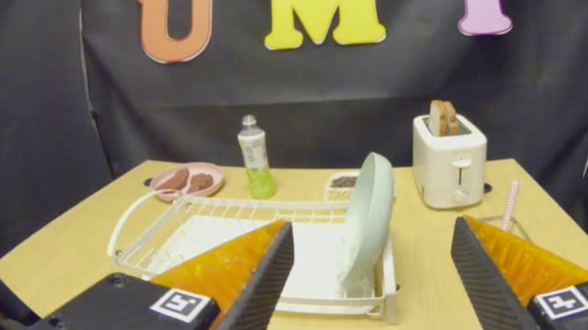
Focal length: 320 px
Query: Estimate the distance from the camera to the white toaster near <448, 162>. (in metres)
Result: 0.534 m
Query: What's the camera depth reading for the green bottle near <254, 160> (metres)?
Result: 0.711 m
Query: Which object has the greater depth, pixel <123, 27> or pixel <427, 74>?
Result: pixel <123, 27>
Query: Give the depth of the pink dish near <186, 179> relative to the camera. (in metres)
Result: 0.797 m
Query: how far away is the small tray near <342, 184> from the camera in this shot
(in metres)
Result: 0.727 m
